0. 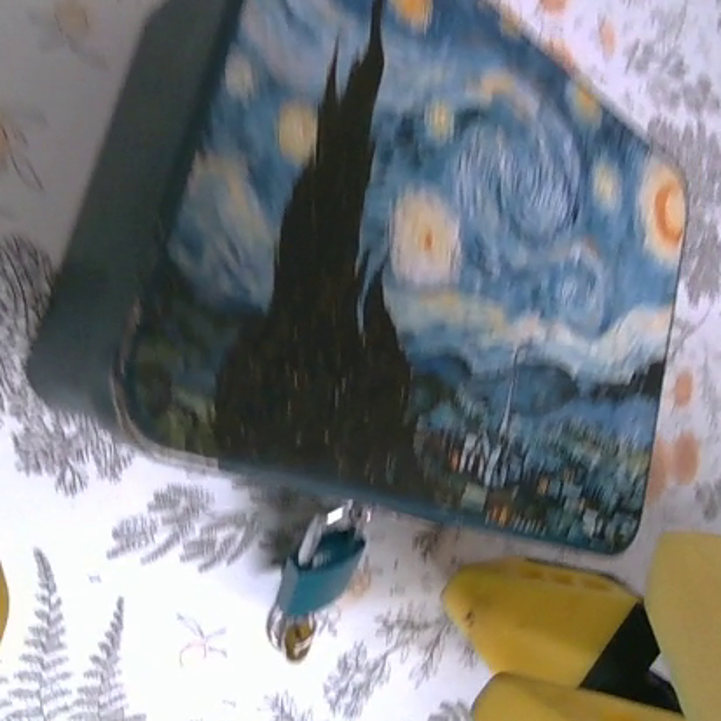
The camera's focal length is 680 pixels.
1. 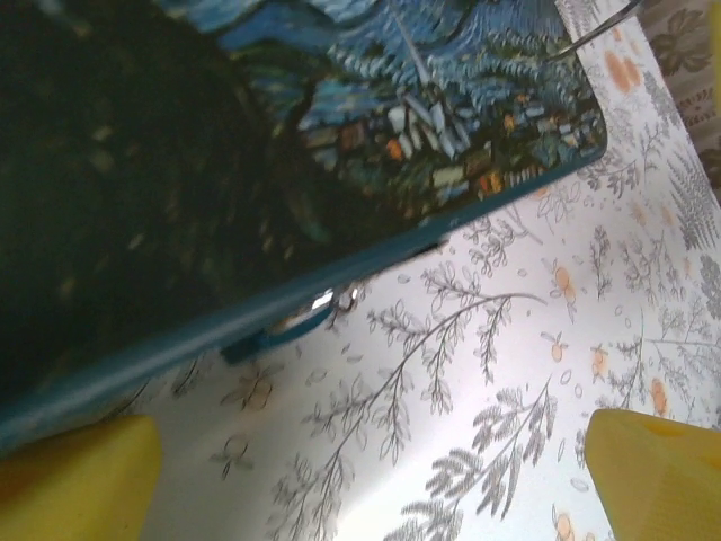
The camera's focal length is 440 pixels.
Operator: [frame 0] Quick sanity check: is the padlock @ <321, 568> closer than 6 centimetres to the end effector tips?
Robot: no
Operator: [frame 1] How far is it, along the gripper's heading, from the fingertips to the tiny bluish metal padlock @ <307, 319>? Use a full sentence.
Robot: Projected onto the approach axis, the distance from the fingertips to the tiny bluish metal padlock @ <307, 319> comes to 1.8 centimetres.
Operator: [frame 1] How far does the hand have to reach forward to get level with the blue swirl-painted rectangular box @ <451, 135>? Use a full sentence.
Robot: Ignoring sideways offset, the blue swirl-painted rectangular box @ <451, 135> is ahead of the fingertips along the gripper's pointing direction by 0.8 centimetres.
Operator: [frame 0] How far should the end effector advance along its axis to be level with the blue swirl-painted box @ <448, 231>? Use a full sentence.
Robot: The gripper's remaining advance to be level with the blue swirl-painted box @ <448, 231> is 8.4 centimetres.
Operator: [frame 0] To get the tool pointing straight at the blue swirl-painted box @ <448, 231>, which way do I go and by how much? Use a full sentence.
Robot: The end effector points straight at the blue swirl-painted box @ <448, 231> after shifting 3.0 centimetres right and 2.0 centimetres up.
